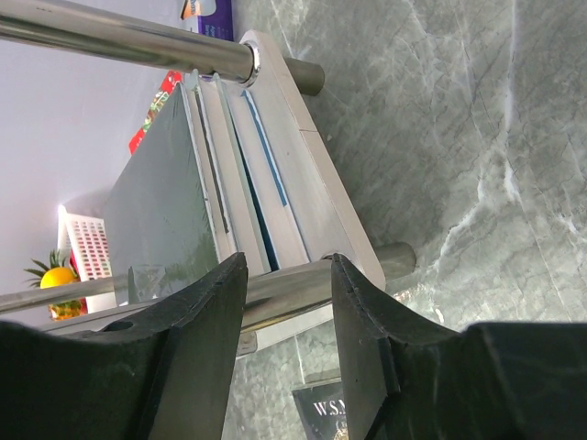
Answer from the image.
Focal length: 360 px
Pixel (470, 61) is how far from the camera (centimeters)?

20.2

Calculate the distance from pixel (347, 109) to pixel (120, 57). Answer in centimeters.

15.4

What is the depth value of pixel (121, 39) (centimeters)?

19.3

